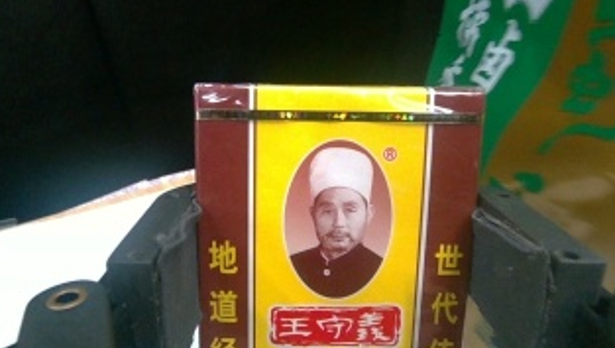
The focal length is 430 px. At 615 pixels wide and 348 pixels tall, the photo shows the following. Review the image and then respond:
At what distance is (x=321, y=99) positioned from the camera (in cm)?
8.8

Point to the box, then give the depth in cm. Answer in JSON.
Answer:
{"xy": [336, 256], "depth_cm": 9.2}

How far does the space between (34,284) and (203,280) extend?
0.28 m

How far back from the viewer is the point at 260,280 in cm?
9.1

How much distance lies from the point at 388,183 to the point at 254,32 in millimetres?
1142

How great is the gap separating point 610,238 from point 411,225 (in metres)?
0.10

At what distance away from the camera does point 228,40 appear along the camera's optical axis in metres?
1.14

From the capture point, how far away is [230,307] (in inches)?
3.61

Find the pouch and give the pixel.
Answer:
(586, 91)

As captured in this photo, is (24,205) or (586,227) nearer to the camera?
(586,227)

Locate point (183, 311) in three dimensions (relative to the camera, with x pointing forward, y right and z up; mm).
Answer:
(80, -24, -26)

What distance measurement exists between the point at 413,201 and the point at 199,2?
3.579 feet

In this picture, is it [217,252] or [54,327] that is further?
[217,252]

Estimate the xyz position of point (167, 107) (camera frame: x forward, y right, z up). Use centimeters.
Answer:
(117.3, -38.6, 18.4)

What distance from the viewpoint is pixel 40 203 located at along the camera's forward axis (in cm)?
115.5

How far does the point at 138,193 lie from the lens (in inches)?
15.48

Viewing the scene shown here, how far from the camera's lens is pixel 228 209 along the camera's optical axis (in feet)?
0.29

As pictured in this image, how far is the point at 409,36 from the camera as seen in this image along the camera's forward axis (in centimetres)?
129.7

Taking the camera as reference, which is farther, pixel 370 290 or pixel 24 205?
pixel 24 205
